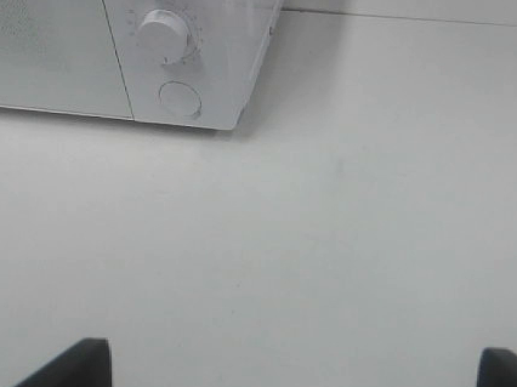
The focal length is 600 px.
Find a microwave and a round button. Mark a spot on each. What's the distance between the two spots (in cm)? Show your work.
Microwave: at (145, 40), depth ≈ 45.7 cm
Round button: at (182, 101), depth ≈ 51.2 cm
Difference in the image plane ≈ 3.8 cm
Depth difference = 51.2 - 45.7 = 5.5 cm
Straight-line distance = √(difference in the image plane² + depth difference²) = √(3.8² + 5.5²) = 6.7 cm
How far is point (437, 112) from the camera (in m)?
0.56
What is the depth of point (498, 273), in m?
0.44
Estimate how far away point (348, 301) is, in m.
0.42
